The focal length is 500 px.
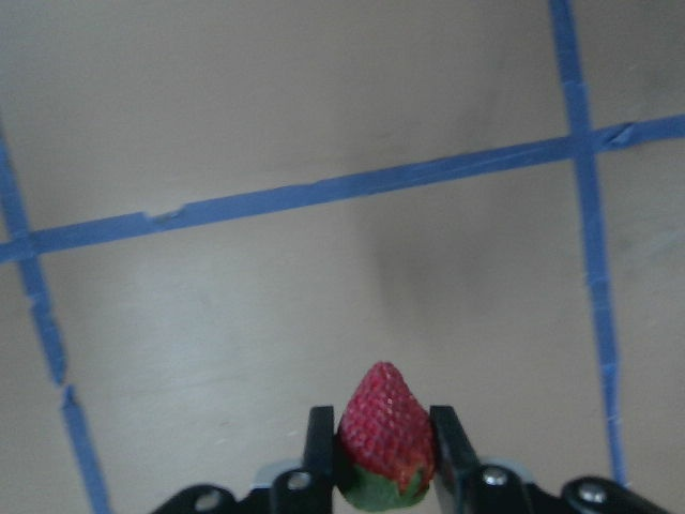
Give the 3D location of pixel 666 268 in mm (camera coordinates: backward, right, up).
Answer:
(-224, 146, -4)

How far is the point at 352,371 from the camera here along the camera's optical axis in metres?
0.225

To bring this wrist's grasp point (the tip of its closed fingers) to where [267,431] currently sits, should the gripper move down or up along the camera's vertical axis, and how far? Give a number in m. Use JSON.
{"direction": "down", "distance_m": 0.021}

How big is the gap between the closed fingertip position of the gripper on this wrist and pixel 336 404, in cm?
6.9

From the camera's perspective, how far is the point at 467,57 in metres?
0.208

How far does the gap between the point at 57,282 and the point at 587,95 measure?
241mm

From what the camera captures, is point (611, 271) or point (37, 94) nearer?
point (37, 94)

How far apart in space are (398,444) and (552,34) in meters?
0.178

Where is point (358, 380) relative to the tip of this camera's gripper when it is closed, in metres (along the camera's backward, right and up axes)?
(-0.066, -0.006, 0.002)

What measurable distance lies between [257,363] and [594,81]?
19.1cm

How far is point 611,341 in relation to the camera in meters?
0.228

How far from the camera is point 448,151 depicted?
0.700ft

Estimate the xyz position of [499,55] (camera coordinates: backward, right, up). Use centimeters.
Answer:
(-20.9, 6.5, 8.6)

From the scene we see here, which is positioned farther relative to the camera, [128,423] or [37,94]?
[128,423]

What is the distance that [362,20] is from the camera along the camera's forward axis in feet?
0.671

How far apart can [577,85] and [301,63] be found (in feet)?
0.385

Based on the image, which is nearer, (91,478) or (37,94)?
(37,94)

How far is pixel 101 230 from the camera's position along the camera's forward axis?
0.212 m

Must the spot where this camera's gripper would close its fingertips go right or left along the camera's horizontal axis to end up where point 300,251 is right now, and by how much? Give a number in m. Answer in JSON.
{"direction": "left", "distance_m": 0.031}

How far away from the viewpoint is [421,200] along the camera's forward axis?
0.708ft

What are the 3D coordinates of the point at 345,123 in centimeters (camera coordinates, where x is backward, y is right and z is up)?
(-21.0, 0.1, 5.7)

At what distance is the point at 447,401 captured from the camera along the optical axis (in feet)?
0.752

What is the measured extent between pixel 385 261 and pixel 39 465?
0.183 meters

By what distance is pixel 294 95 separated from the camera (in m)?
0.208

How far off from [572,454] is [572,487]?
0.148m
